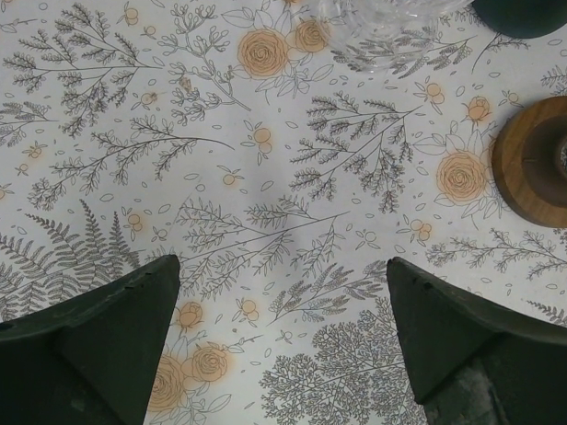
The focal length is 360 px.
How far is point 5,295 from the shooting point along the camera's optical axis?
0.886ft

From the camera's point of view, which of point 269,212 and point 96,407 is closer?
point 96,407

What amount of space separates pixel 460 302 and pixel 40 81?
32.6cm

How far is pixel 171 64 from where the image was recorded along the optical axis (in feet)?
0.920

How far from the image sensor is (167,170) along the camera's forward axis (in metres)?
0.276

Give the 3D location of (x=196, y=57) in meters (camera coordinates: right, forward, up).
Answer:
(-0.068, 0.281, 0.121)

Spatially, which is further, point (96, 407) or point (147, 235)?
point (147, 235)

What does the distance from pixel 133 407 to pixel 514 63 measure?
0.339m

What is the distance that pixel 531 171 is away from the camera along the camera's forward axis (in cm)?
26.2

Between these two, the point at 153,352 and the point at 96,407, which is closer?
the point at 96,407

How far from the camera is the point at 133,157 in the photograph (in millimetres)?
276

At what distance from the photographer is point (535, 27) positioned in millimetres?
271

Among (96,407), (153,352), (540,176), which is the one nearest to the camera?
(96,407)

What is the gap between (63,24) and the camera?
28.2cm

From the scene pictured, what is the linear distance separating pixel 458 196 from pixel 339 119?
11.0cm

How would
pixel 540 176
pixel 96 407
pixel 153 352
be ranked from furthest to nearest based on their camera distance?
pixel 540 176
pixel 153 352
pixel 96 407

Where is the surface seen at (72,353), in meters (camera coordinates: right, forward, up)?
(-0.044, 0.075, -0.030)

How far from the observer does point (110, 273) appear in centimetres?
27.1

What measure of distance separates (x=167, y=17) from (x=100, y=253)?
0.192 meters

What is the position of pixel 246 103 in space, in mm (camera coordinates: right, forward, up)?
(-29, 279, 84)

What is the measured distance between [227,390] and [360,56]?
276mm

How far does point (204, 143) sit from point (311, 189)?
0.294 ft

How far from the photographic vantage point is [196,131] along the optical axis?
27.8cm
